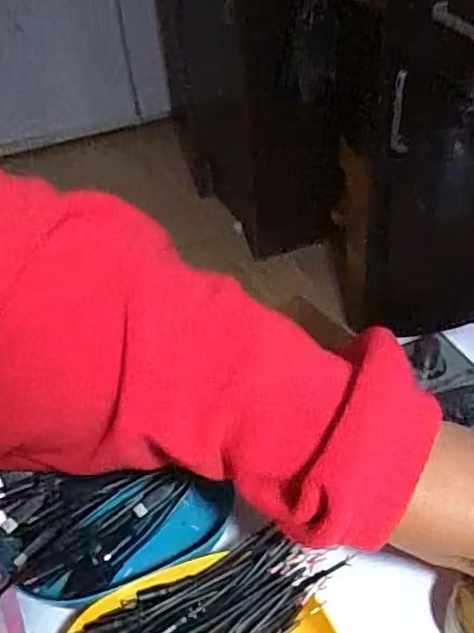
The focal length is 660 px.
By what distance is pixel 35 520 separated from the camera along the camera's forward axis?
0.391 meters

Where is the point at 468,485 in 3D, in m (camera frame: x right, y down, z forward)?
(0.100, 0.073, 0.269)

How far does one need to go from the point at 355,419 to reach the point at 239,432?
5.2cm

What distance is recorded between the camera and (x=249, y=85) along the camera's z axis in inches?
51.80

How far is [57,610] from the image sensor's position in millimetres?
367

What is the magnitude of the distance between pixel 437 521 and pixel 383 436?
48mm

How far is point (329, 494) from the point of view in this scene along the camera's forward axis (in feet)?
0.858

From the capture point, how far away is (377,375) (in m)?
0.281

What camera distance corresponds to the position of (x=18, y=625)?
14.13 inches

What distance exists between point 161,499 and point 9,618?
11.0cm

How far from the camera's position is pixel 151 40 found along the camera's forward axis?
1724 millimetres

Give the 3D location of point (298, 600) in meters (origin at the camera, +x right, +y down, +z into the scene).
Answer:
(0.032, 0.151, 0.329)

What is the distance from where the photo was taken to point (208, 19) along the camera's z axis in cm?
134.4

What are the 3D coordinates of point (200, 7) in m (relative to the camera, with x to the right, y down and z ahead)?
(-0.055, -0.528, 1.362)

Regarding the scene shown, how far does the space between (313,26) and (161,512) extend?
0.915 m

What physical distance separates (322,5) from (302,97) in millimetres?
154

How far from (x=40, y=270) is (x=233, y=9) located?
1.100 meters

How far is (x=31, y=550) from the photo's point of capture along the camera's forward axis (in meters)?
0.383
